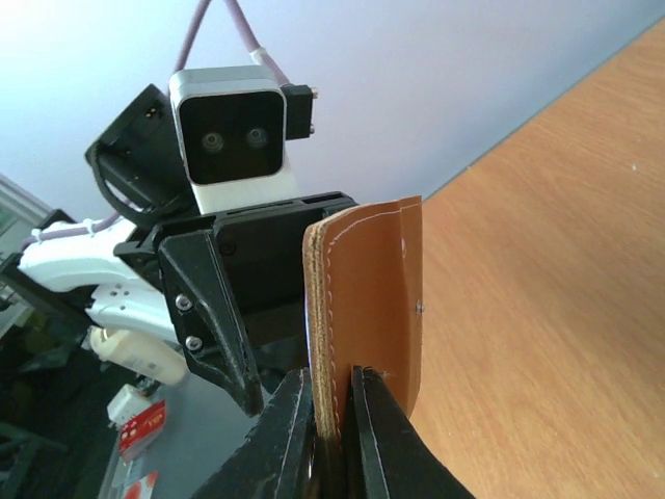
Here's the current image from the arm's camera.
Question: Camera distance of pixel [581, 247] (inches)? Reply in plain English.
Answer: From the lens, pixel [581, 247] is about 16.9 in away.

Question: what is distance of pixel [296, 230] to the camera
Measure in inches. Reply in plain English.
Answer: As far as I can tell, pixel [296, 230] is 7.5 in from the camera.

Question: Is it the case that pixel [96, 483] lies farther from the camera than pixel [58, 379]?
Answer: Nope

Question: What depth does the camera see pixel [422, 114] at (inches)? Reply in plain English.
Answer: Pixel [422, 114] lies at roughly 26.2 in from the camera.

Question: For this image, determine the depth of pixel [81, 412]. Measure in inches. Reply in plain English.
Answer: Pixel [81, 412] appears at a camera distance of 136.2 in.

